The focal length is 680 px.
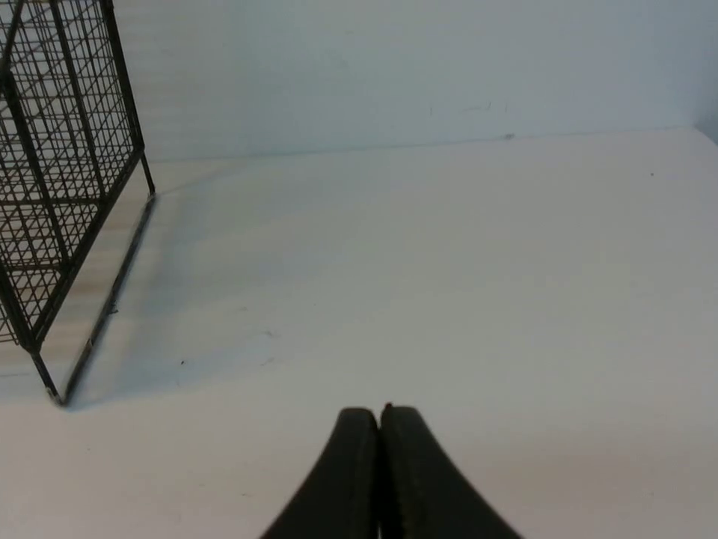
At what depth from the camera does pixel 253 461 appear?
30.8 centimetres

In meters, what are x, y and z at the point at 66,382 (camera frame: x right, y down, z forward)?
(-0.153, 0.059, 0.356)

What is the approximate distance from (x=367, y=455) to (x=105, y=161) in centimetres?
44.3

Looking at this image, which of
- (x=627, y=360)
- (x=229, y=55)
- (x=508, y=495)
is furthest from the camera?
(x=229, y=55)

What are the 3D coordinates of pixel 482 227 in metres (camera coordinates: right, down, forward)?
(0.084, -0.029, 0.463)

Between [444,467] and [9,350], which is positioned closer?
[444,467]

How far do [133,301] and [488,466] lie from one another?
23.3 cm

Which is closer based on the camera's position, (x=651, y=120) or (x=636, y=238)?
(x=636, y=238)

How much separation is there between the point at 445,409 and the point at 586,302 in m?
0.120

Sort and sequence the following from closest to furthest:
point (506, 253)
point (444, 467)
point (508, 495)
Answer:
point (444, 467)
point (508, 495)
point (506, 253)

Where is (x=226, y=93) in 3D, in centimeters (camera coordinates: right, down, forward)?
(-10.4, -13.9, 54.0)

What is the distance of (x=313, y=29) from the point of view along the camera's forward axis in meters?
0.513

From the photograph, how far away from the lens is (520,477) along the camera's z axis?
11.63 inches

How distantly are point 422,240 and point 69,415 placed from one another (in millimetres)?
237

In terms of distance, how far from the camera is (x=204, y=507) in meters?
0.289

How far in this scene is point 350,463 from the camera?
92 mm

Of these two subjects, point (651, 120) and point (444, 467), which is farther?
point (651, 120)

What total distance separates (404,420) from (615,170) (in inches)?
18.25

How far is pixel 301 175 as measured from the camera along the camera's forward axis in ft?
1.759

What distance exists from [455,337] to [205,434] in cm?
14.1

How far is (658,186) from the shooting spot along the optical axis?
19.53 inches

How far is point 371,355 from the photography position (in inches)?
14.27

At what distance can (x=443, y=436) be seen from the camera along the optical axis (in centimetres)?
31.6
